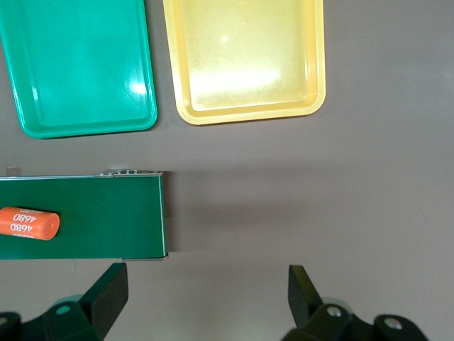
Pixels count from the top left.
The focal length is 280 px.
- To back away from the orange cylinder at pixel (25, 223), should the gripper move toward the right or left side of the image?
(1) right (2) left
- 1
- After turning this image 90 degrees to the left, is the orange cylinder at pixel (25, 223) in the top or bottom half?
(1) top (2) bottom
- 2
